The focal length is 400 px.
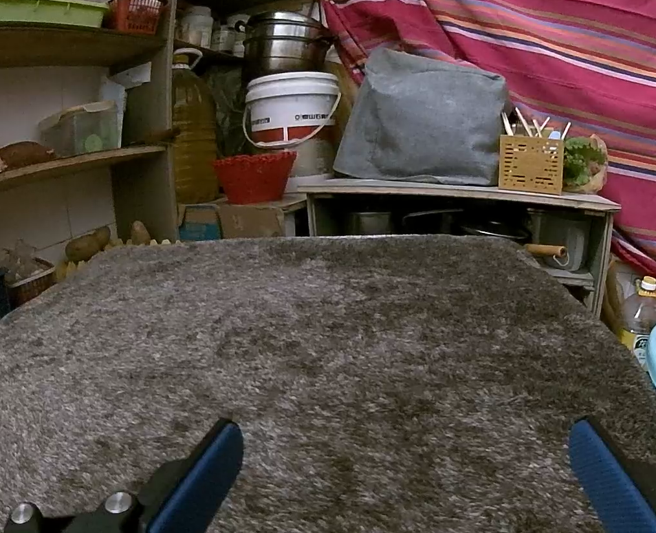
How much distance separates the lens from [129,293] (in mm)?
464

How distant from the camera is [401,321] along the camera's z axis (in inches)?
12.92

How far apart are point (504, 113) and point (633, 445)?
0.897 metres

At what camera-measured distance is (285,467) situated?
17.8 cm

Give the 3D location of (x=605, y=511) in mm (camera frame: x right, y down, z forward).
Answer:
(64, 59, 65)

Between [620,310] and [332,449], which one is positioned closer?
[332,449]

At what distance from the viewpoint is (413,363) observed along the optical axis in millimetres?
263

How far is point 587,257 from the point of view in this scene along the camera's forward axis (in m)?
0.798

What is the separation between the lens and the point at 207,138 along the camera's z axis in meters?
1.146

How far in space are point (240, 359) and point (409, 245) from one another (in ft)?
1.117

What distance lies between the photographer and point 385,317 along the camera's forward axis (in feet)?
1.119

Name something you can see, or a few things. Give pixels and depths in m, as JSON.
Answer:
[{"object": "oil bottle", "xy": [645, 308], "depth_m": 0.861}]

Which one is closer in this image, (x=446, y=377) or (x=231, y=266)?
(x=446, y=377)

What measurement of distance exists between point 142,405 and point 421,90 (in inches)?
36.41

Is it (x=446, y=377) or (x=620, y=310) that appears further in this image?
(x=620, y=310)

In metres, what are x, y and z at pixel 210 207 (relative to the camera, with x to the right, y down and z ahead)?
(-0.302, -0.151, 0.982)

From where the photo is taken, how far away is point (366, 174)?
3.669 ft

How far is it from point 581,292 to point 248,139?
1048 millimetres
